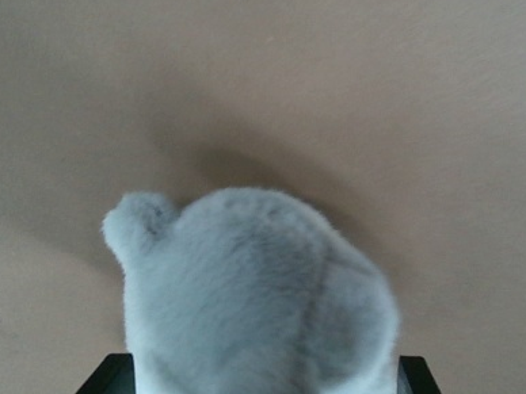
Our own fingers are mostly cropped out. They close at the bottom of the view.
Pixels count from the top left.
Is the grey plush toy near (255, 325) positioned less than 22 mm from the arm's fingertips?
[A] No [B] Yes
Answer: A
